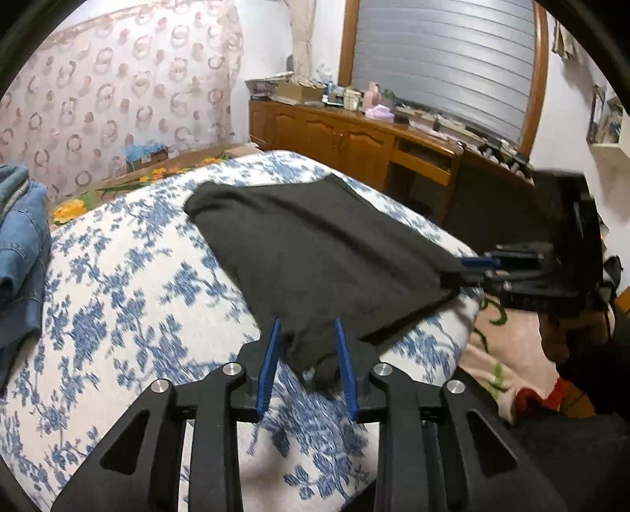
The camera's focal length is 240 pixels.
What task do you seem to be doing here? Folding a piece of clothing
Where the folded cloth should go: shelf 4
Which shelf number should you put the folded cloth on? Shelf 4
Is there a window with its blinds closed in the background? Yes, there is a window with closed blinds at the back of the room.
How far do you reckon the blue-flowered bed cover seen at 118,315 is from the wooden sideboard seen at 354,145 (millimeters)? ~1458 mm
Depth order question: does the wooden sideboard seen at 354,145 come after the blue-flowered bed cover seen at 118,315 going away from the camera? Yes.
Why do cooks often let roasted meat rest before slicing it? Resting helps the meat keep more of its juices when it is cut.
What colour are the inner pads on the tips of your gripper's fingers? The pads on your gripper's fingertips are blue.
